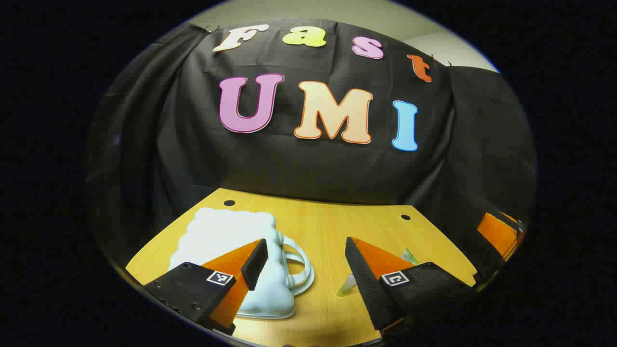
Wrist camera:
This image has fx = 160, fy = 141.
**Which has the larger depth value, the wooden table @ (318, 226) or pixel (395, 130)? Reply in plain English.**
In terms of distance to the camera, between the wooden table @ (318, 226) and pixel (395, 130) the larger belongs to pixel (395, 130).

**Pixel (421, 166) and pixel (389, 79): which is further from the camera? Reply in plain English.**
Between pixel (421, 166) and pixel (389, 79), the object deeper in the scene is pixel (421, 166).

**Checking: how far is pixel (364, 225) from my camera right now? Reply in plain English.**
The image puts pixel (364, 225) at a depth of 55.2 centimetres.

**The wooden table @ (318, 226) from pixel (395, 130), distance? Reply in plain English.**
The distance of the wooden table @ (318, 226) from pixel (395, 130) is about 60.1 centimetres.

